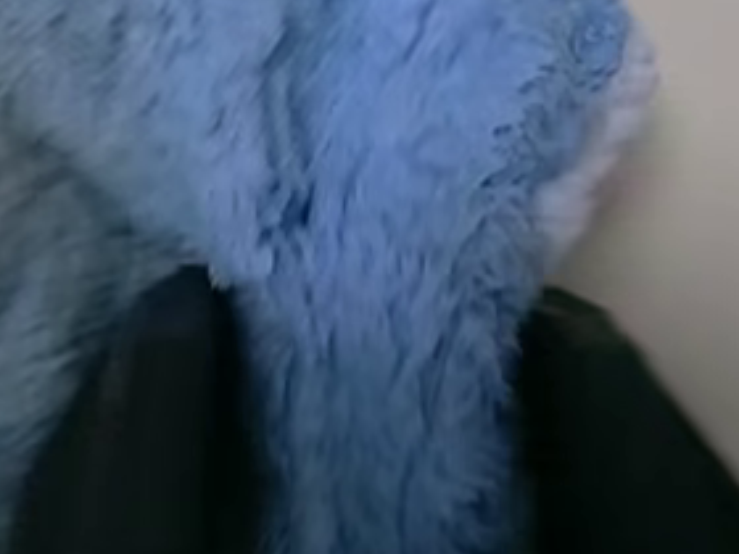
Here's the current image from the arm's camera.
In this photo, of the spot at (624,357) and the spot at (104,120), the one closer to the camera is the spot at (624,357).
The z-distance from the camera to the spot at (199,225) is 12.5 cm.
From the look of it, the spot at (489,544) is 11.0 cm from the camera.
The camera is separated from the spot at (172,93) by 12.7 cm.
